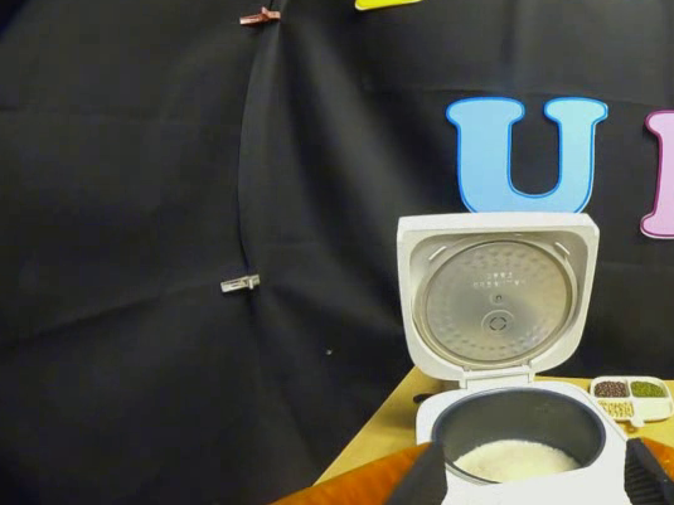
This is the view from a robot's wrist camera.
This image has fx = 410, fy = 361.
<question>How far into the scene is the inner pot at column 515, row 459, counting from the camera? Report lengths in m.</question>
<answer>0.433 metres</answer>
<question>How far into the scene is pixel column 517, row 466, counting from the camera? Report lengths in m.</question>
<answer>0.419 metres</answer>
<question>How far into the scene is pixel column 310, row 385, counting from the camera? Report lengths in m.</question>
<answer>1.032 metres</answer>
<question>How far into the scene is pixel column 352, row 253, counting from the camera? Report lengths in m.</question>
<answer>0.928 metres</answer>
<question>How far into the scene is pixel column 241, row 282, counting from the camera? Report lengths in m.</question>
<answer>0.962 metres</answer>
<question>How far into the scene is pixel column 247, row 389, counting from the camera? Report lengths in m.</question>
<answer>0.974 metres</answer>
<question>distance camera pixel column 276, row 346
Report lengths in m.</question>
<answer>1.026 metres</answer>
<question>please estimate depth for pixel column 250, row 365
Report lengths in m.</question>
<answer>0.994 metres</answer>
